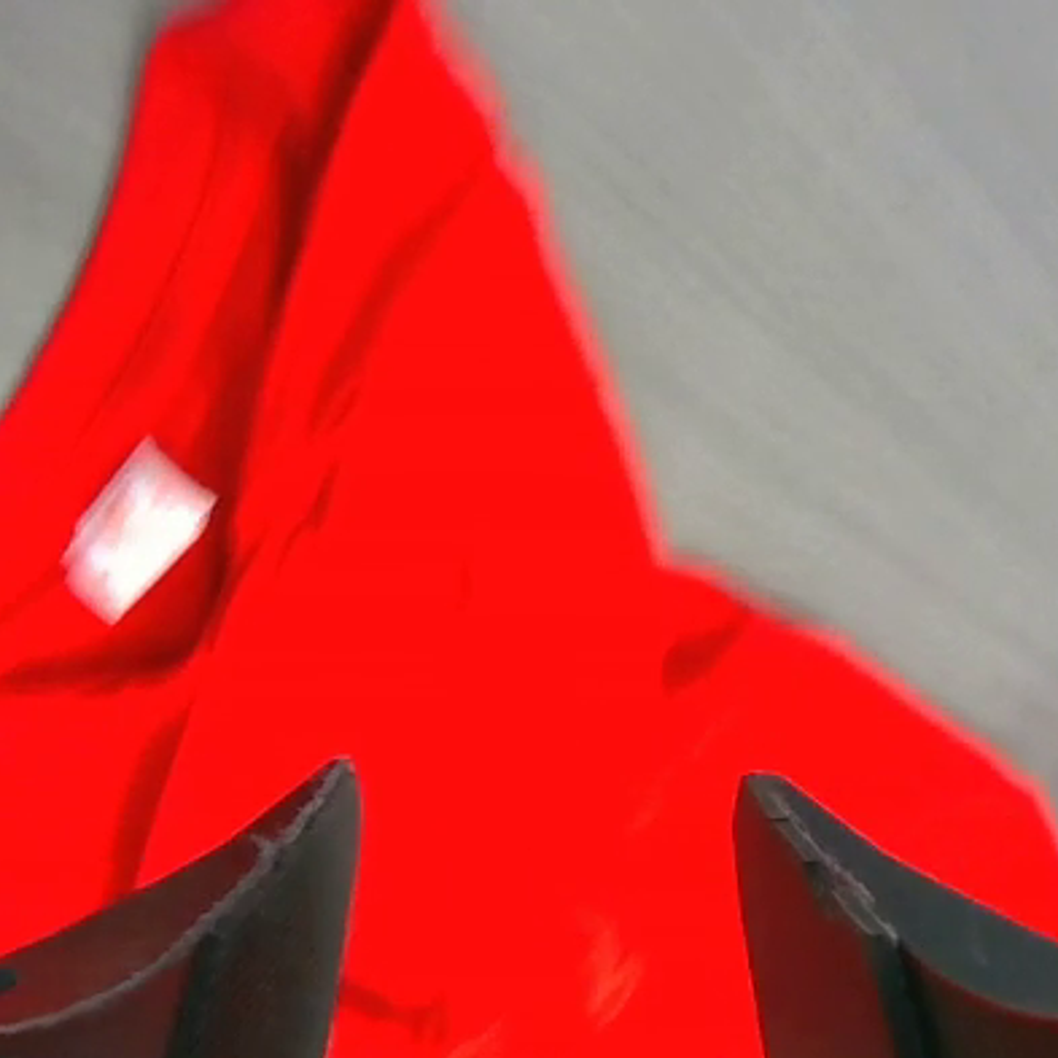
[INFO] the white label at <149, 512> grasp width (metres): 0.020
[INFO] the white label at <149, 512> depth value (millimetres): 230
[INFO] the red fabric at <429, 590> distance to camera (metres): 0.279
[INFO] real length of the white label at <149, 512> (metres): 0.035
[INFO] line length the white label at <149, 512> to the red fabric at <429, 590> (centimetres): 7.5
